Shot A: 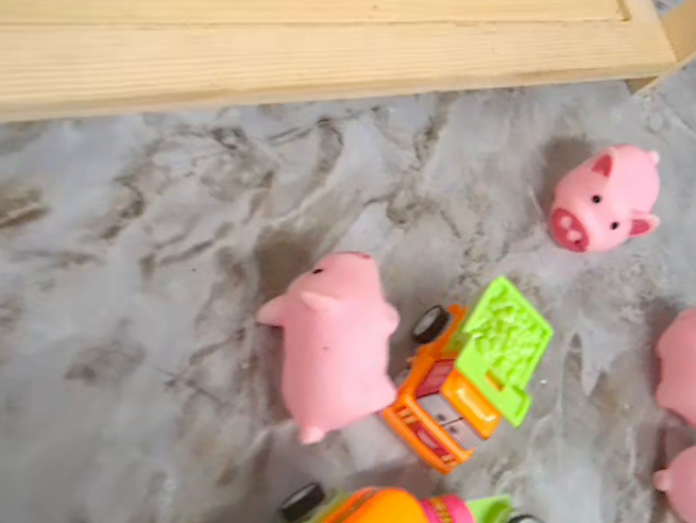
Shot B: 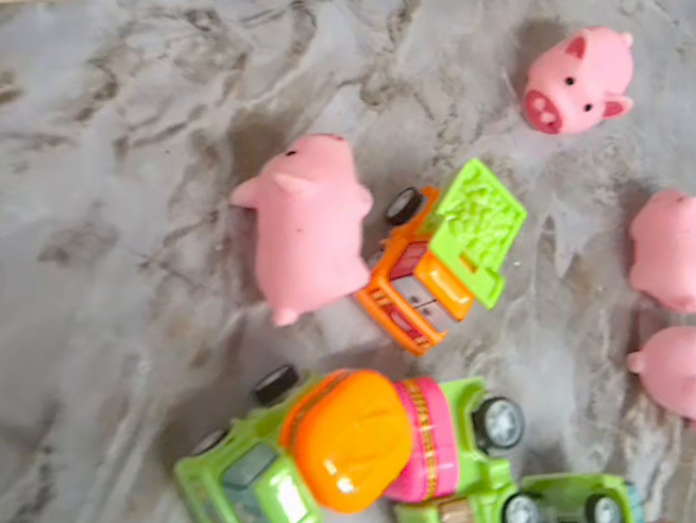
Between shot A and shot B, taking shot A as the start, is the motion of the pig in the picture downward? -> no
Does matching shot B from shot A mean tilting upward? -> no
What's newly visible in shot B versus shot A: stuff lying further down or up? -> down
